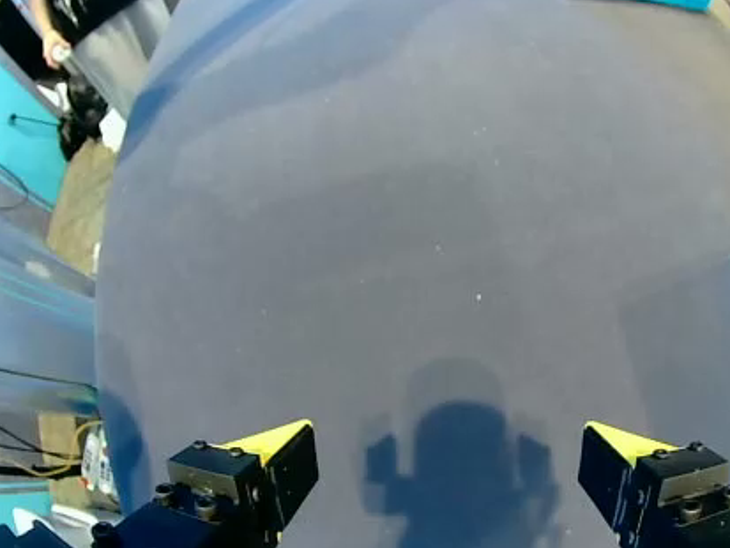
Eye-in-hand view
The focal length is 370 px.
- the surface at (525, 310) or the surface at (317, 92) in front: The surface at (525, 310).
- more distant of the surface at (253, 29) / the surface at (267, 396): The surface at (253, 29).
- depth of the surface at (214, 319): 0.30 m.
- camera depth of the surface at (603, 64): 0.30 m.
- sensor-to-surface at (149, 235) distance: 0.35 m.
- true distance the surface at (253, 29) to the surface at (214, 319): 0.42 m.
